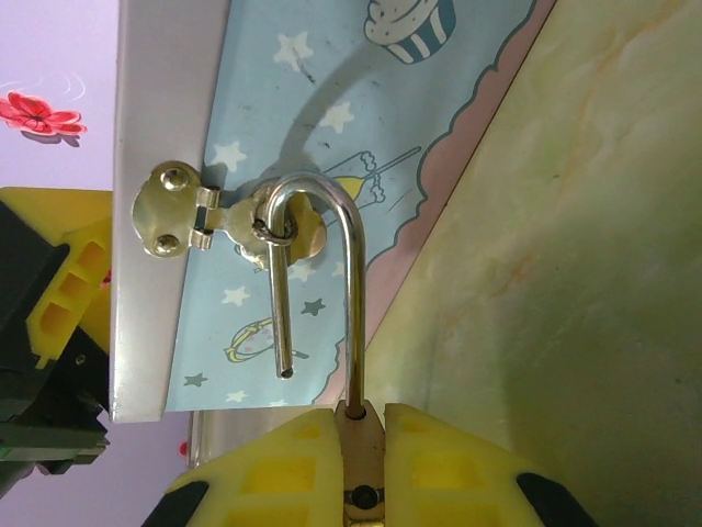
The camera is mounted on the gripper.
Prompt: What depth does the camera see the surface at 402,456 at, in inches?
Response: 2.7

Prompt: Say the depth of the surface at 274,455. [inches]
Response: 2.8

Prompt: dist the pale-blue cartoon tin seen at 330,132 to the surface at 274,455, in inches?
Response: 2.5

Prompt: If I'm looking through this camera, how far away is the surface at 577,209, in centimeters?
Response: 7.5

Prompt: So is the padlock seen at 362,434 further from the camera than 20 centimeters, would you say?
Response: no

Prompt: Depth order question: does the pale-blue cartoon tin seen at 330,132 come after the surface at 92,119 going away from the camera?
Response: no

